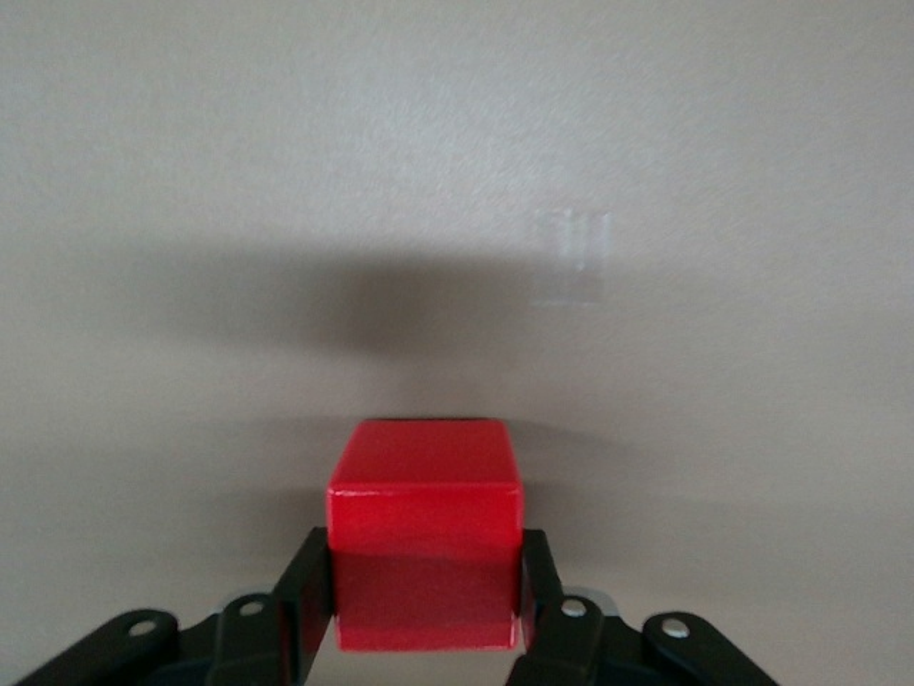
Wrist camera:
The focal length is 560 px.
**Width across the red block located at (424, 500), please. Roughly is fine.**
around 5 cm

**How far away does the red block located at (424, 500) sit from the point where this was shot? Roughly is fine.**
around 14 cm

